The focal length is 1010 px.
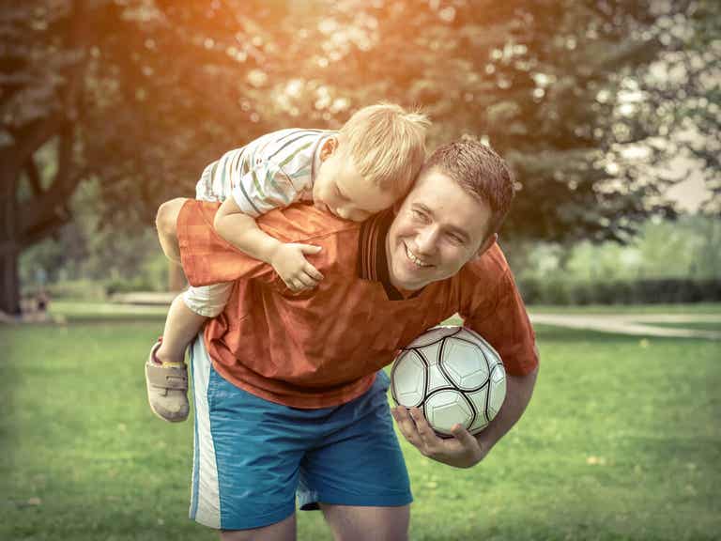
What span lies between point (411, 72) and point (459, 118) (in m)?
1.74

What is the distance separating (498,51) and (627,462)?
16008 millimetres

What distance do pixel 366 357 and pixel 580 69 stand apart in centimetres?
2020

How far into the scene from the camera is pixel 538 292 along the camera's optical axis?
48.1 m

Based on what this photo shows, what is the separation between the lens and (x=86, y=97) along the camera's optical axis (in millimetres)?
30000

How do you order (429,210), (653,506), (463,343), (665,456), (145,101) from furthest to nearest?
(145,101) → (665,456) → (653,506) → (463,343) → (429,210)

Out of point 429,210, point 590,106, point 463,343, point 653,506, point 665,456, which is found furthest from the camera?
point 590,106

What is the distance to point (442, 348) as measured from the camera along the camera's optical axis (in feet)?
11.7

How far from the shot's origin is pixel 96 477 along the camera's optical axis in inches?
299

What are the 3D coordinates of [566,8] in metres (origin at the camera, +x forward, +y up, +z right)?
(23.53, 6.11, 4.81)

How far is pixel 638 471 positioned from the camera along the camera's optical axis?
319 inches

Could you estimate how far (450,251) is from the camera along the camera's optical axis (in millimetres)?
2984

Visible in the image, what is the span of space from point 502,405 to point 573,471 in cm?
463

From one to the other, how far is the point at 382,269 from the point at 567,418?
26.6ft

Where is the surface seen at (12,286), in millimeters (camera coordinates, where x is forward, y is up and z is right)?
(28859, -471, -9967)

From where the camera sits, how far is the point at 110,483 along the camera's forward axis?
7414 millimetres

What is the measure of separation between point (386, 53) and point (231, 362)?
19.9 meters

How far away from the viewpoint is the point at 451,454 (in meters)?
3.48

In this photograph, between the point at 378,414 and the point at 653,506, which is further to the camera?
the point at 653,506

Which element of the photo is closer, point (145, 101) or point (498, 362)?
point (498, 362)

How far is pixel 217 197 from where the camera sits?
12.1ft

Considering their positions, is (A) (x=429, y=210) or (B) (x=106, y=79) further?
(B) (x=106, y=79)

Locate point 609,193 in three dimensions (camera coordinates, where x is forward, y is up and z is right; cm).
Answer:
(2320, 176, 574)
